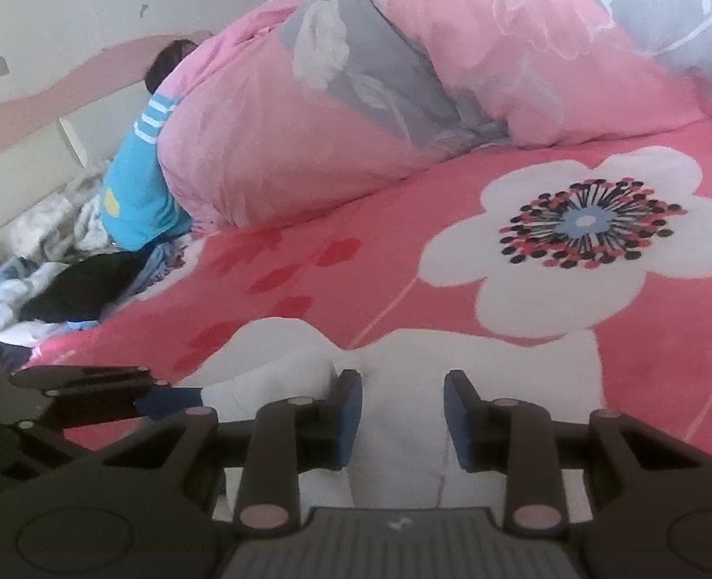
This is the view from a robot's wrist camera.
Give me the depth of the surface at column 232, row 182. (Unit: mm) 564
Is the surface at column 402, row 66 at less than 300 millimetres from the camera? no
What's the depth to the surface at column 343, row 103? (Unit: mm) 490
Depth reading at the surface at column 85, row 149? (Unit: mm) 1212
What is the depth value of the surface at column 434, row 147? (Unit: mm) 507
Is the distance from the camera to the surface at column 146, row 153 greater than the distance to the surface at column 44, row 48? no
Could you tell me how far apart the surface at column 402, row 66 and the surface at column 232, row 182 really are? (Unit: mm) 251
